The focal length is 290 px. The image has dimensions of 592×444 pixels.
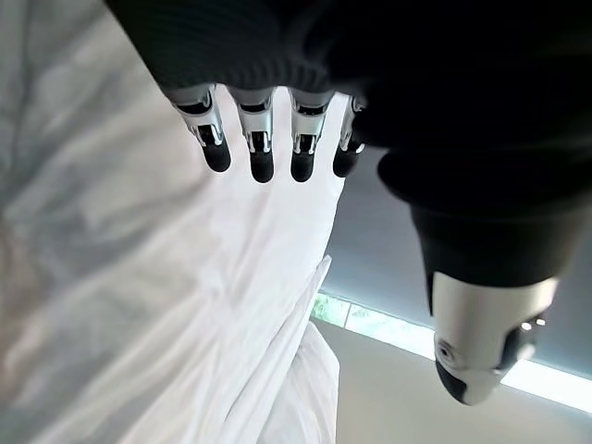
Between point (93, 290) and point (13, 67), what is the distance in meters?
0.121

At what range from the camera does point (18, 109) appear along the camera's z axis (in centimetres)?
13.0

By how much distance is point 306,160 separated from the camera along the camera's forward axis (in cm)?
16.7

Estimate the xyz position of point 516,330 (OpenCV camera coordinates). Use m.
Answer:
(0.055, 0.024, 0.075)

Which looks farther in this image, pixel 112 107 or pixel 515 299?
pixel 112 107

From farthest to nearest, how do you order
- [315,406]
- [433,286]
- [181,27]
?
[315,406] → [433,286] → [181,27]

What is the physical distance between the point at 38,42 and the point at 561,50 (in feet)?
0.616

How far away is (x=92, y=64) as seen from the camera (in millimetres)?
150

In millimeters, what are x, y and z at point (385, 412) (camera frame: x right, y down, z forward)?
(314, 658, 1103)

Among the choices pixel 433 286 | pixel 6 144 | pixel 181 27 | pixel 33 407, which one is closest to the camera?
pixel 181 27

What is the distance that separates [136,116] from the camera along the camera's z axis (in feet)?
0.587

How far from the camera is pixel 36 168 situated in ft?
0.465

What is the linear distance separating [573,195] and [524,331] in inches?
1.56

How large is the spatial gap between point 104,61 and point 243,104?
96mm

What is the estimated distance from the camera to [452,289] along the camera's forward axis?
3.08 inches

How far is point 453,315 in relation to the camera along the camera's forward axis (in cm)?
8.2

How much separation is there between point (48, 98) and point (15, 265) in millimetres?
84

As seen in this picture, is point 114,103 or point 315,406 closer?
point 114,103

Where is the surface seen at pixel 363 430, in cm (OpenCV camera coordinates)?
(21.6, 67.5, 102.1)

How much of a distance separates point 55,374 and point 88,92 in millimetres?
160

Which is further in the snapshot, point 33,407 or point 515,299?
point 33,407

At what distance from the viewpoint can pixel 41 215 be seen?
150 mm

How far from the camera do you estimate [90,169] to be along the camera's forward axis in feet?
0.539
